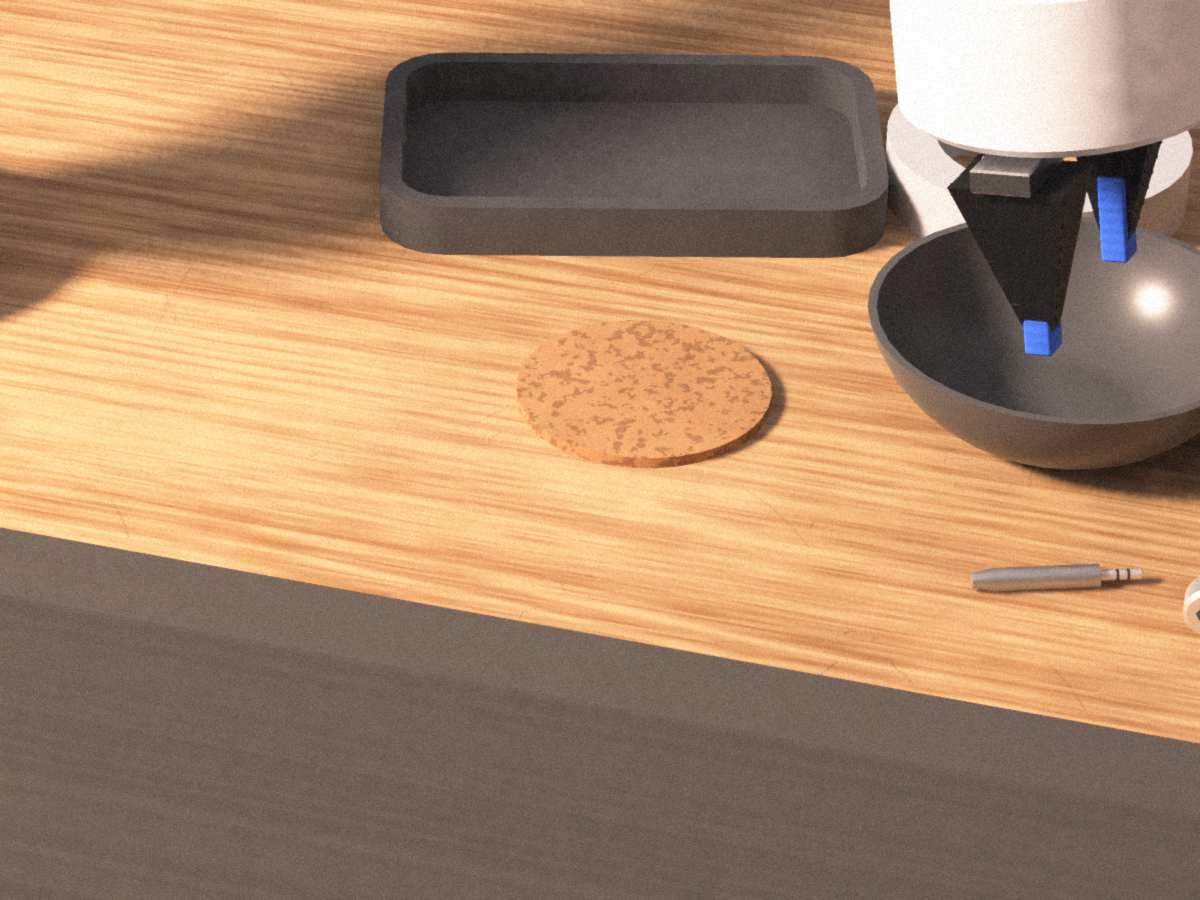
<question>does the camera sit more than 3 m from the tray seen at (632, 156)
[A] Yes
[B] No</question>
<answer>[B]</answer>
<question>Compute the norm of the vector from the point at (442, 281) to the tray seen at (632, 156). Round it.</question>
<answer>0.1 m</answer>
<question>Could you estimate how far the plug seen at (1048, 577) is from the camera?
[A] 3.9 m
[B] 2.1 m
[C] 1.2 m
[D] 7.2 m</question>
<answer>[C]</answer>
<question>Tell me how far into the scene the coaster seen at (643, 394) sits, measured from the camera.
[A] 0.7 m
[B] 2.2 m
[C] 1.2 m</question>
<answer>[C]</answer>
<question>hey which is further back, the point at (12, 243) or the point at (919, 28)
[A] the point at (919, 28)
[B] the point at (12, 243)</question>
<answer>[B]</answer>
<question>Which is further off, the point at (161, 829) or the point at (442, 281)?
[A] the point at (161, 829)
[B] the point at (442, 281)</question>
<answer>[B]</answer>
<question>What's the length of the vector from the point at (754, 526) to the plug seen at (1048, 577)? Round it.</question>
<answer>0.1 m</answer>
